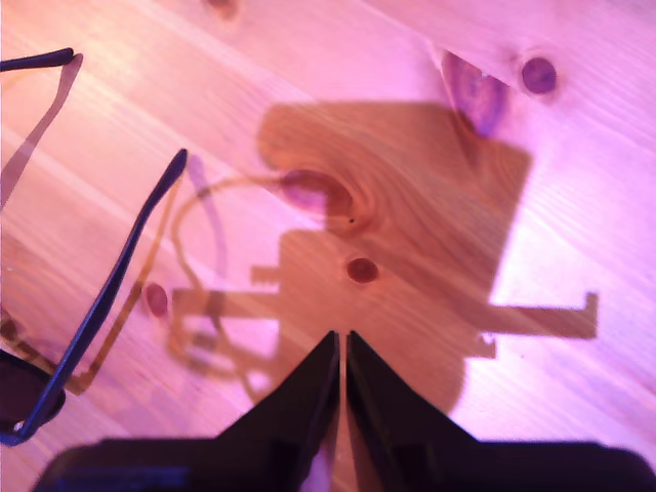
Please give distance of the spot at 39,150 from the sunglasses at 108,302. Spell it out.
Nine centimetres.
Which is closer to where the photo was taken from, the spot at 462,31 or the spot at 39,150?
The spot at 462,31.
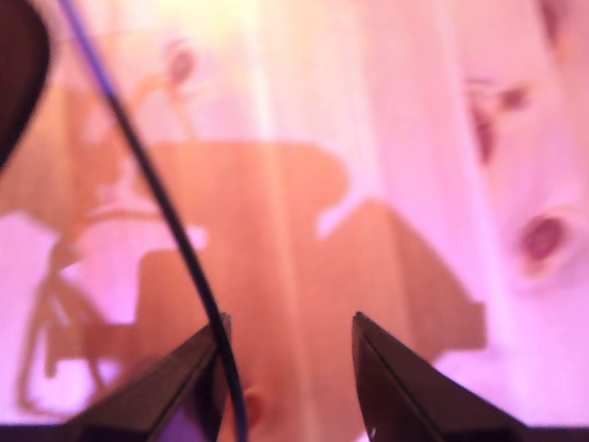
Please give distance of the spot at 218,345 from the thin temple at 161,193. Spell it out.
Twelve centimetres.
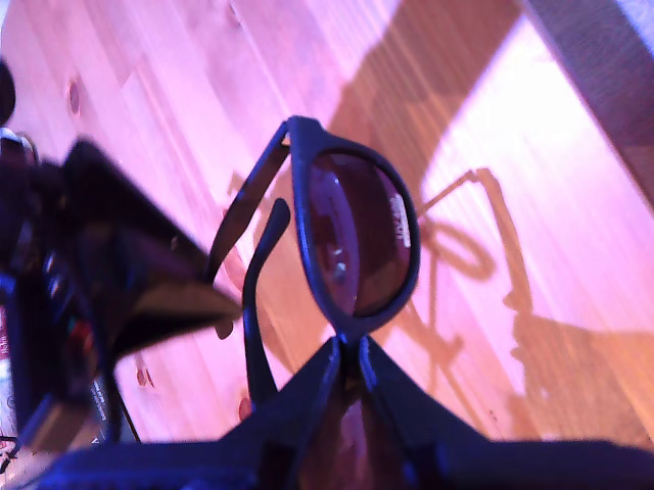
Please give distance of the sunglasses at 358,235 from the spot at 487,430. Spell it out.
Fifteen centimetres.
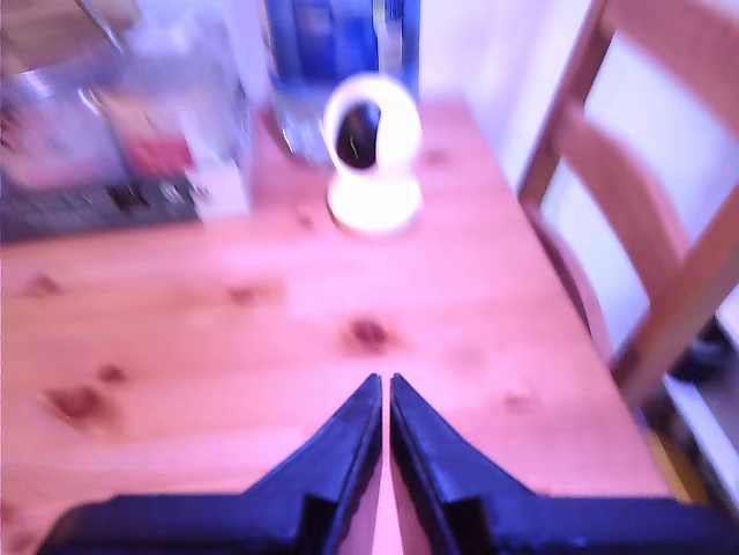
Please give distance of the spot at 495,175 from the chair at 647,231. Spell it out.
Fifteen centimetres.
